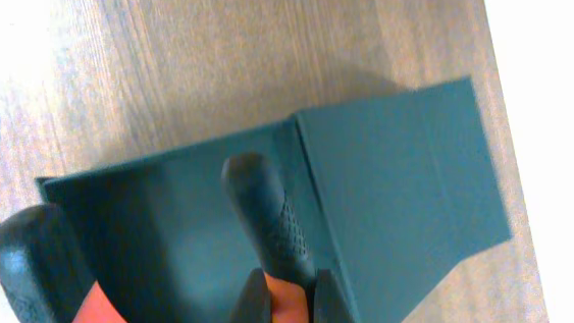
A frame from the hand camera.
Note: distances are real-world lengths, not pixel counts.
How long would a straight line from point (559,281) to point (129,211) be?
48.7cm
From where this photo was taken, how far away is point (367,118)?
30.1cm
Is point (559,281) less than 20cm from the camera? Write 1 for yes and 0 for no.
0
camera to point (129,211) distance pls
29.8cm
Length of the straight line joining point (210,143) and point (93,59)?
13.0cm
Checking: how far is point (210,143) from my camera right now?
30.7cm
